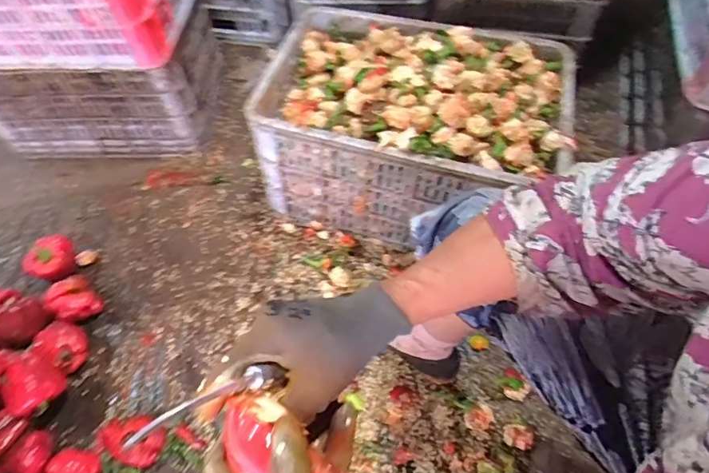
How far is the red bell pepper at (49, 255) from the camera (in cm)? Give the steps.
Edges: (21, 262), (75, 262)
Physical size ≈ 11.1 cm
Apparent size = 75 − 21 = 54 px
Focal length ≈ 470 px
Distance = focal length × physical size ÷ apparent size = 470 × 11.1 ÷ 54 = 96.6 cm
